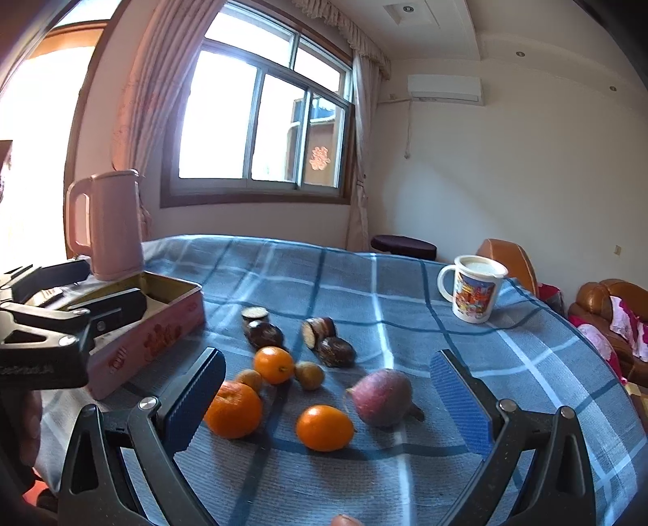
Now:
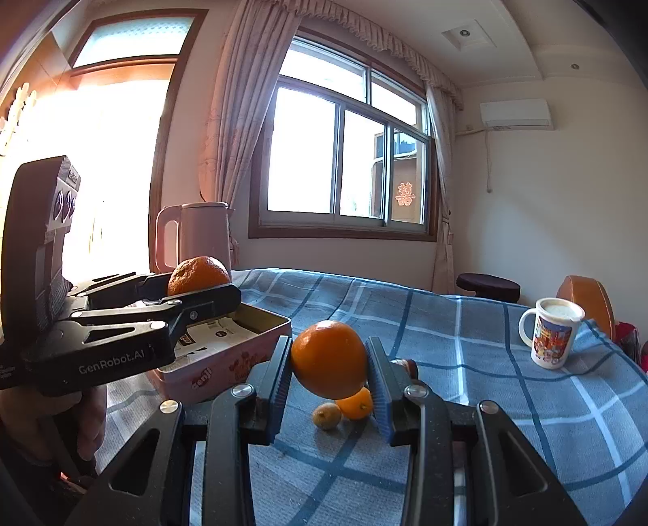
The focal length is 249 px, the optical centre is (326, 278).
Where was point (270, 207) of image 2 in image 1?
[182, 174]
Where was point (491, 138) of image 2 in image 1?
[414, 108]
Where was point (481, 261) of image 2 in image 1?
[396, 223]
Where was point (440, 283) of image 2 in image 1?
[354, 244]
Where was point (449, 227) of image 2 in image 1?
[363, 190]
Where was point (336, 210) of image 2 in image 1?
[248, 174]
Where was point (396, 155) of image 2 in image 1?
[313, 119]
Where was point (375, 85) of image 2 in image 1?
[301, 51]
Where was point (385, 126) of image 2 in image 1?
[305, 91]
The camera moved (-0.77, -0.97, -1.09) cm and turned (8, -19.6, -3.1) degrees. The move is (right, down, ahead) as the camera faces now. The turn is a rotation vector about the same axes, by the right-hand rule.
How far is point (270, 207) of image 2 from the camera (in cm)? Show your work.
In image 1: (182, 174)
Lens distortion: too large to triangulate
Estimated depth ≈ 142.9 cm
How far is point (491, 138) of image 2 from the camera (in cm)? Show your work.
In image 1: (414, 108)
Lens distortion: too large to triangulate
Estimated depth ≈ 185.1 cm
